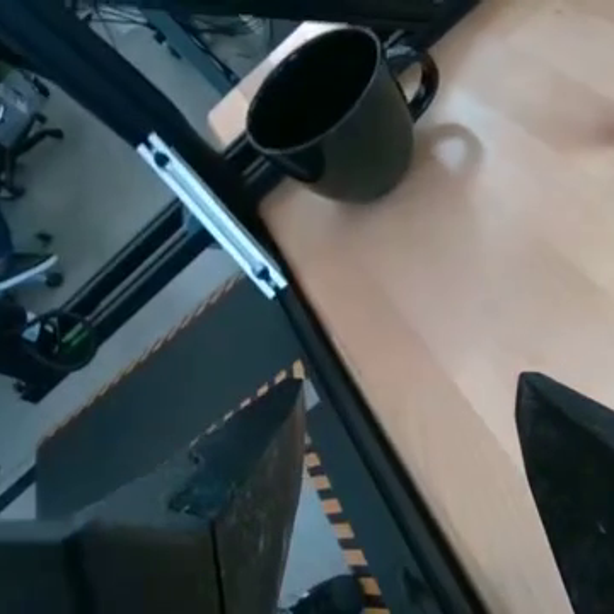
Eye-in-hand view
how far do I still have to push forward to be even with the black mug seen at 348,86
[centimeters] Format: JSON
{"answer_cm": 34.5}

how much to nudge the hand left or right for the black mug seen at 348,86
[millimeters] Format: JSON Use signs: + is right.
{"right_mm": -20}

